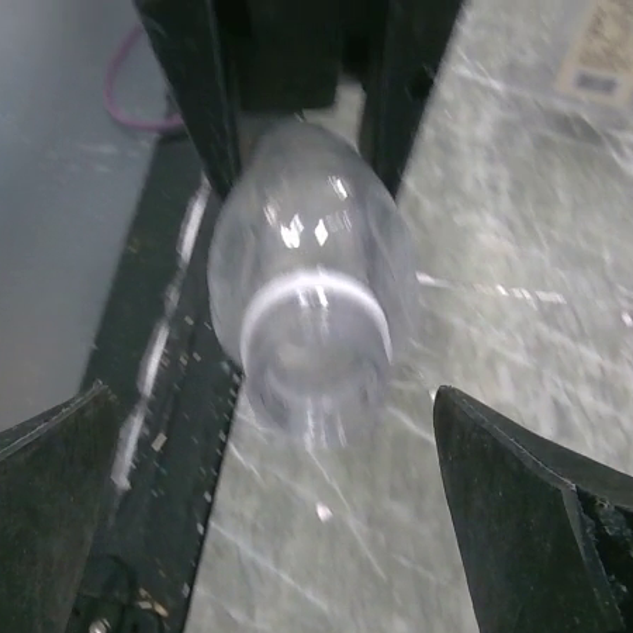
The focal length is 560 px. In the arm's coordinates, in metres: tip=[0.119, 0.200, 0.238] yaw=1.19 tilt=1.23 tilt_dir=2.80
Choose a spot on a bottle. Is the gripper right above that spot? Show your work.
Bottle: pixel (312, 280)
Where the gripper would land: (273, 403)
Offset right in the picture ≈ 0.015 m
Offset up in the picture ≈ 0.013 m
Picture right, in the arm's axes = (cos(yaw), sin(yaw)) = (cos(1.19), sin(1.19)) = (0.372, 0.928)
Picture up, in the arm's axes = (-sin(yaw), cos(yaw)) = (-0.928, 0.372)
Move = offset right * picture right + offset up * picture up = 0.015 * (0.372, 0.928) + 0.013 * (-0.928, 0.372) = (-0.006, 0.019) m
Goal = tip + move = (0.119, 0.200) + (-0.006, 0.019) = (0.113, 0.219) m
Length of the move = sqrt((-0.006)^2 + 0.019^2) = 0.01992 m
Lined up (within 0.02 m)? 0.01992 < 0.02, so yes
